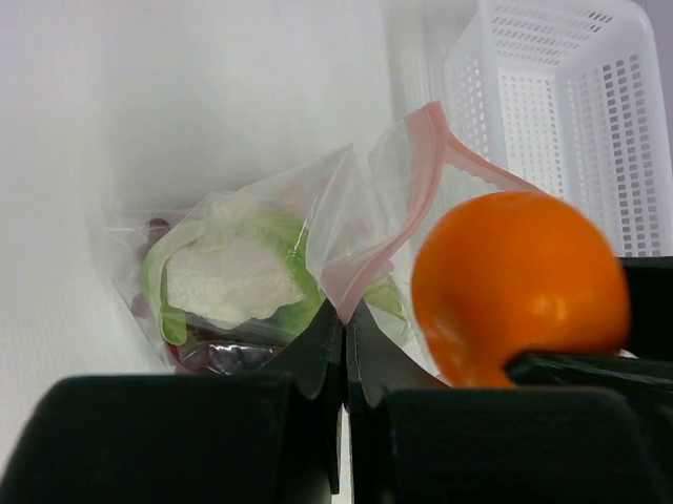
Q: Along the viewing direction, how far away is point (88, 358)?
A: Approximately 30.8 cm
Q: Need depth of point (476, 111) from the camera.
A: Approximately 38.4 cm
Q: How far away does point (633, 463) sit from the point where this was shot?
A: Approximately 3.0 cm
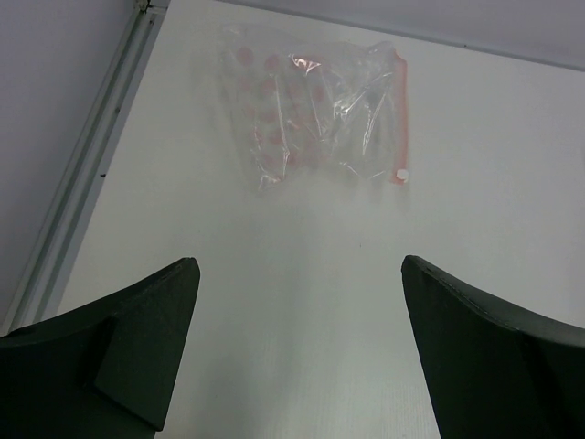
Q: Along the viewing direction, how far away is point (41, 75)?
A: Approximately 43.1 cm
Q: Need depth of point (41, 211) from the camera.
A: Approximately 45.6 cm
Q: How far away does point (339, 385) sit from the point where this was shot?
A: Approximately 40.9 cm
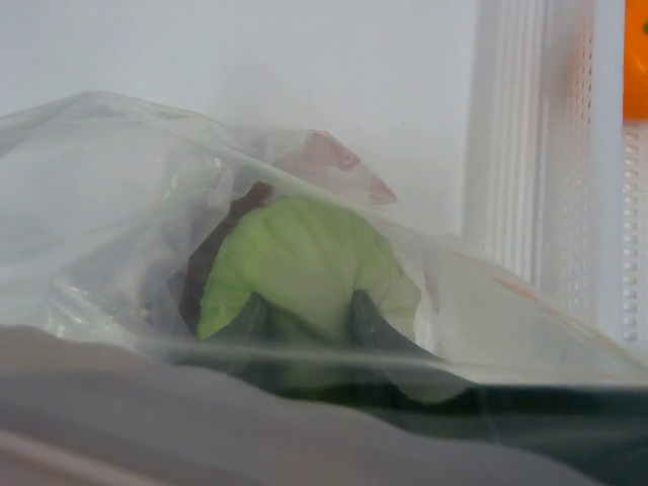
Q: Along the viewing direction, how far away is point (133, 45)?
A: Approximately 31.4 cm
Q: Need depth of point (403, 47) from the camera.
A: Approximately 30.7 cm
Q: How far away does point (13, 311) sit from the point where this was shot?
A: Approximately 26.2 cm
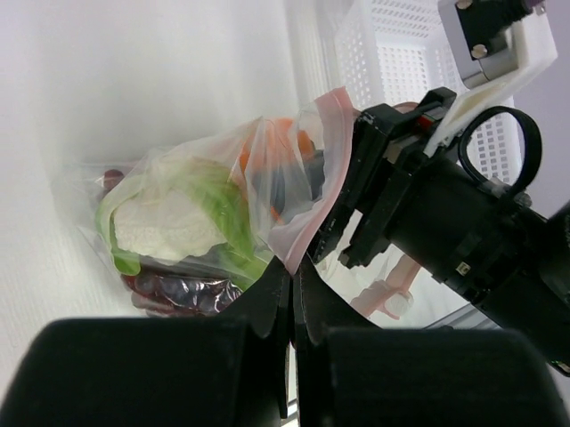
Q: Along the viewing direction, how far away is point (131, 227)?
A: Approximately 28.7 cm
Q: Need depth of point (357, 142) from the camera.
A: Approximately 16.6 cm
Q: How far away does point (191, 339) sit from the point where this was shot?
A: Approximately 3.3 cm
